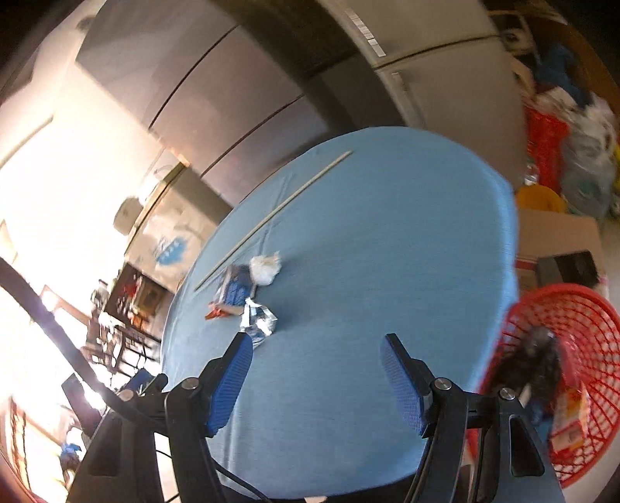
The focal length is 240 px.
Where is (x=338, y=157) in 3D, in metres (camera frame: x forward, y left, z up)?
(0.547, -0.062, 0.289)

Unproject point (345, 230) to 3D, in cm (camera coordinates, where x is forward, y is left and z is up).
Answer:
(37.5, -5.0, 6.7)

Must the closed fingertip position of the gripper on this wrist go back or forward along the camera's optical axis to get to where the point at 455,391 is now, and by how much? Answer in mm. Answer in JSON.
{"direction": "back", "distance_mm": 63}

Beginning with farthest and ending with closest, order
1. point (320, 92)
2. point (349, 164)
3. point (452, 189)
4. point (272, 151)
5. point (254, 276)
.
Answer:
1. point (320, 92)
2. point (272, 151)
3. point (349, 164)
4. point (254, 276)
5. point (452, 189)

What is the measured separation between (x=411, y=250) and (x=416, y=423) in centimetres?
24.2

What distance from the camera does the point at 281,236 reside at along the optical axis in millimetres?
484

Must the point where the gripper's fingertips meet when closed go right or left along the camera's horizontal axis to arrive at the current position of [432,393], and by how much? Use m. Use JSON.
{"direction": "right", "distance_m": 0.041}

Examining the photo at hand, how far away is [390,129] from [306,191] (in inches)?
10.44

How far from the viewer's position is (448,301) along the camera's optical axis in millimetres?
214

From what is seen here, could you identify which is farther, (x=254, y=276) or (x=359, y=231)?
(x=254, y=276)

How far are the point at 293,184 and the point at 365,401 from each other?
0.547m

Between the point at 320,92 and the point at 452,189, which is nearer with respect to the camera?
the point at 452,189

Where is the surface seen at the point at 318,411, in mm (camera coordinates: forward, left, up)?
(232, -5, -155)

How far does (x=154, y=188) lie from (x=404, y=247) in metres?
2.077

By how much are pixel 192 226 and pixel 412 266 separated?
129.1cm

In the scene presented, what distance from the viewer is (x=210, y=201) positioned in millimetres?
1184

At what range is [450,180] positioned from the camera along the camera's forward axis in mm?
293

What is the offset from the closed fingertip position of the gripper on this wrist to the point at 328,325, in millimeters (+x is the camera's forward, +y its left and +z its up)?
(164, -17, -31)

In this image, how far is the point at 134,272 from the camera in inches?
82.72

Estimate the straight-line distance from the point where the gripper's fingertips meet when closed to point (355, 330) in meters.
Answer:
0.148

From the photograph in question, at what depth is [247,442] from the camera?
0.255m

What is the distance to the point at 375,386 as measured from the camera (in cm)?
21.4

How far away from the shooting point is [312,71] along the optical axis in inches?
38.56

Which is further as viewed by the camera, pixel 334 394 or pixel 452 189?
pixel 452 189

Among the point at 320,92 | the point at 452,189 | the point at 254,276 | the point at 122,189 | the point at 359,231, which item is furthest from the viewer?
the point at 122,189

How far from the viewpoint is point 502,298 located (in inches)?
6.99

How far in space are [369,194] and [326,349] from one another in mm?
266
